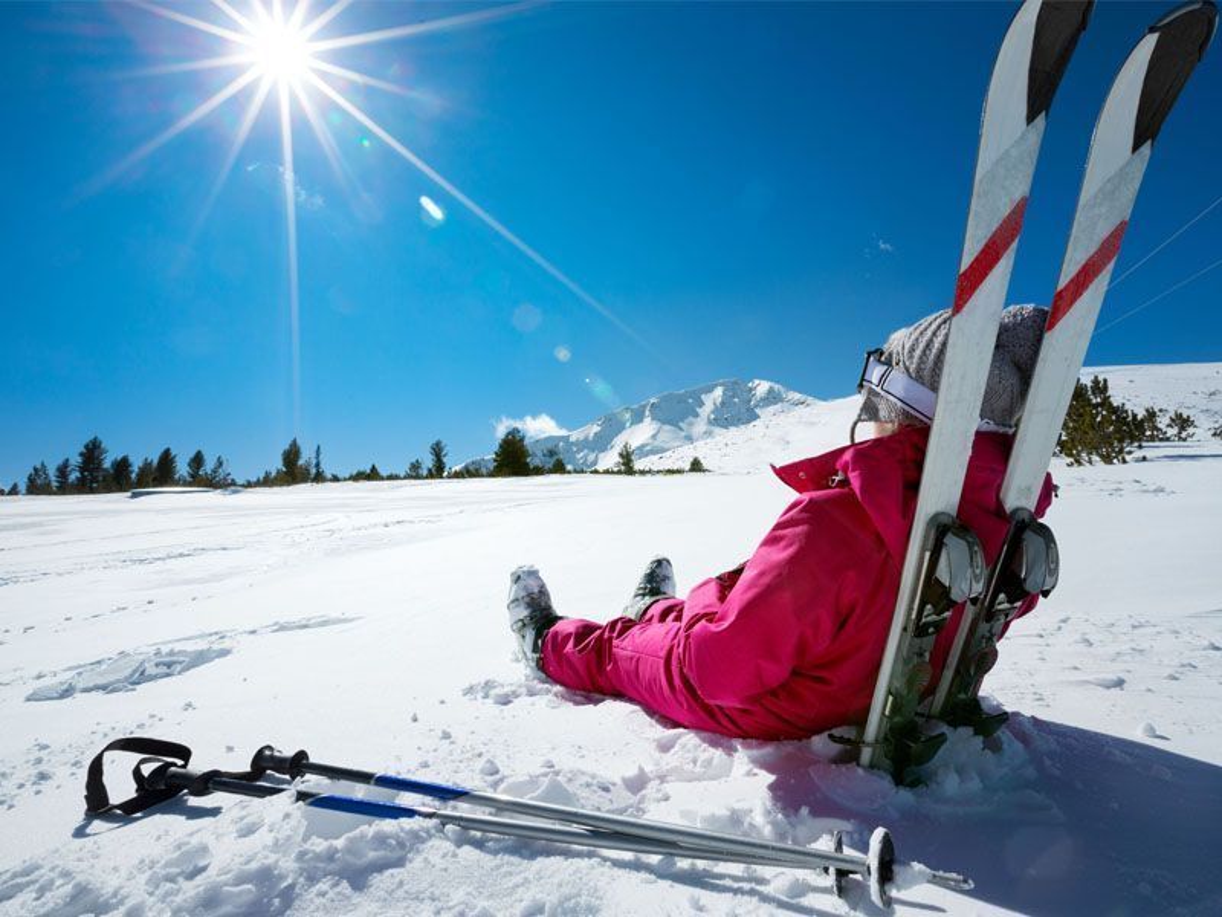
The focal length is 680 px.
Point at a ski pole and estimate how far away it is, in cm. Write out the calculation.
Location: (190, 780)
Endpoints: (92, 767), (886, 884)
Size in the image = √((886 - 92)² + (884 - 767)²) = 803 px
Real size ≈ 109.3 cm
Distance from the camera = focal length × real size / size in the image = 680 × 109.3 / 803 = 92.6 cm
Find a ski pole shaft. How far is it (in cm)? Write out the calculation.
Location: (451, 818)
Endpoints: (148, 777), (817, 868)
Size in the image = √((817 - 148)² + (868 - 777)²) = 675 px
Real size ≈ 80.8 cm
Distance from the camera = focal length × real size / size in the image = 680 × 80.8 / 675 = 81.4 cm
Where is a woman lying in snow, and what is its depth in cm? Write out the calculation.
Location: (798, 572)
Endpoints: (619, 696), (1045, 315)
Size in the image = √((1045 - 619)² + (696 - 315)²) = 572 px
Real size ≈ 83.5 cm
Distance from the camera = focal length × real size / size in the image = 680 × 83.5 / 572 = 99.3 cm
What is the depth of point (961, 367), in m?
0.895
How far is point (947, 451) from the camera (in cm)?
88.4
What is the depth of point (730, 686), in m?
1.023
